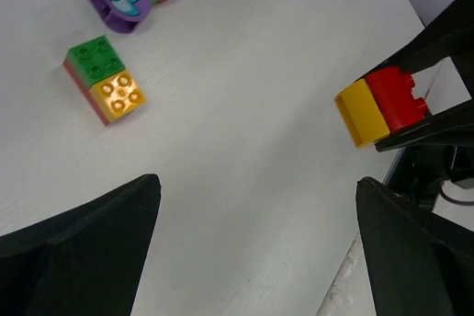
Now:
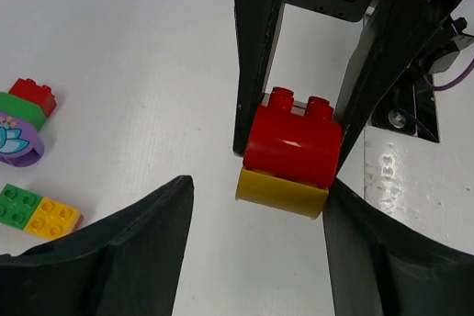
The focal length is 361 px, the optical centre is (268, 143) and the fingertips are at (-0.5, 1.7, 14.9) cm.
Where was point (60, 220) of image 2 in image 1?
[126, 99]
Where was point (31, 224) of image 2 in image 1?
[102, 85]
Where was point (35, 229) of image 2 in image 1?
[102, 91]
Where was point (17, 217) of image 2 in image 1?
[97, 70]
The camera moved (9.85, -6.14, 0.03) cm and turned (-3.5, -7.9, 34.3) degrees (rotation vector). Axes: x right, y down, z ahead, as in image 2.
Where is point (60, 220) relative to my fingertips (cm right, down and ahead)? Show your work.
Match in image 1: (126, 99)
Lens distortion: small
Without the rotation = (126, 99) rotated by (3.5, 7.9, -34.3) degrees = (172, 150)
Shift in x = 172 - 60 = 112 px
Pixels from centre = 172 - 268 = -96 px
Depth = (focal length * move right - pixels from centre * move ahead) / shift = (361 * 9.85 - (-96) * 0.03) / 112 = (3555.85 - (-2.88)) / 112 = 3558.73 / 112 = 31.8 cm
Right of the camera ~ -18.6 cm
Down from the camera ~ 6.9 cm
From the fingertips = (right, down, depth) - fingertips = (-18.6, 6.9, 31.8) - (-0.5, 1.7, 14.9) = (-18.1, 5.2, 16.9) cm
Is that point where the fingertips would close? no
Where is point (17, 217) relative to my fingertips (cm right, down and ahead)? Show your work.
Match in image 1: (97, 70)
Lens distortion: small
Without the rotation = (97, 70) rotated by (3.5, 7.9, -34.3) degrees = (135, 143)
Shift in x = 135 - 17 = 118 px
Pixels from centre = 135 - 268 = -133 px
Depth = (focal length * move right - pixels from centre * move ahead) / shift = (361 * 9.85 - (-133) * 0.03) / 118 = (3555.85 - (-3.99)) / 118 = 3559.84 / 118 = 30.2 cm
Right of the camera ~ -21.3 cm
Down from the camera ~ 6.3 cm
From the fingertips = (right, down, depth) - fingertips = (-21.3, 6.3, 30.2) - (-0.5, 1.7, 14.9) = (-20.8, 4.6, 15.3) cm
Is that point where the fingertips would close? no
